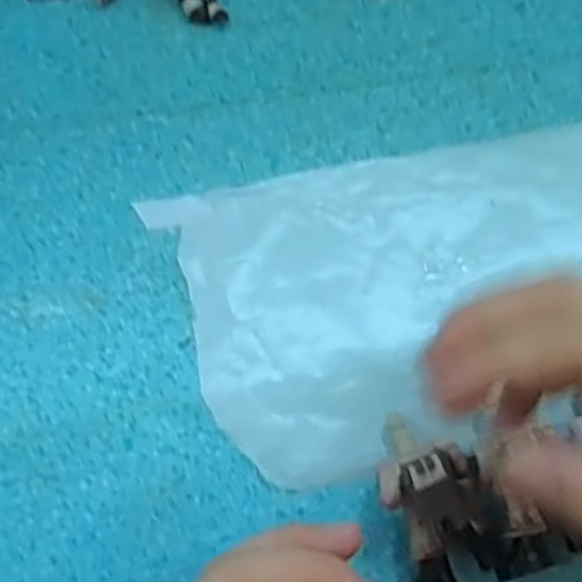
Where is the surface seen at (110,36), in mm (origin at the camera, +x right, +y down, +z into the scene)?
(-75, -106, 310)

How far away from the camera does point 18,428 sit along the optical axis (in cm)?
28.1

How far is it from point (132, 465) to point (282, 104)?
15.4cm

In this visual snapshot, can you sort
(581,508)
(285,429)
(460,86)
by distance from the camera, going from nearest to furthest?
1. (581,508)
2. (285,429)
3. (460,86)

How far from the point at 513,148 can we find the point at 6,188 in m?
0.20

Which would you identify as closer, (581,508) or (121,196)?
(581,508)

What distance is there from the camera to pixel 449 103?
1.039 feet

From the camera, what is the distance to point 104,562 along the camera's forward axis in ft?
0.91

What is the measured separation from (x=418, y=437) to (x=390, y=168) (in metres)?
0.10

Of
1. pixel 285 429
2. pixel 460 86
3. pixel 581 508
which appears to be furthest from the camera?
pixel 460 86

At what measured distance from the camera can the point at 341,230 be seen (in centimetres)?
30.2

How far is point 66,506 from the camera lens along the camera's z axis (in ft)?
0.92

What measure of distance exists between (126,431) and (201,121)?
0.13m

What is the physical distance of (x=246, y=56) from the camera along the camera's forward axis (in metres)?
0.31

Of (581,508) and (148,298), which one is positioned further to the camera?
(148,298)

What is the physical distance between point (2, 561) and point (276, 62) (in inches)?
8.63

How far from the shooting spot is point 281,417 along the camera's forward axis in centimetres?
28.9

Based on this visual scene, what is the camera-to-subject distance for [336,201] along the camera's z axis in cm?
30.4

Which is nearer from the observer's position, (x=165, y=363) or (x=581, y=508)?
(x=581, y=508)

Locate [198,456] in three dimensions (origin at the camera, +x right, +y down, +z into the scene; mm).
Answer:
(-35, 61, 286)

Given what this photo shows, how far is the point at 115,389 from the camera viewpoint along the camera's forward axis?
11.28 inches

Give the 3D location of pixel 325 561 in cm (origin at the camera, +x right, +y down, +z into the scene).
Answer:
(0.9, 7.4, 21.5)

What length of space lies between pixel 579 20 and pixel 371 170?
0.11 meters
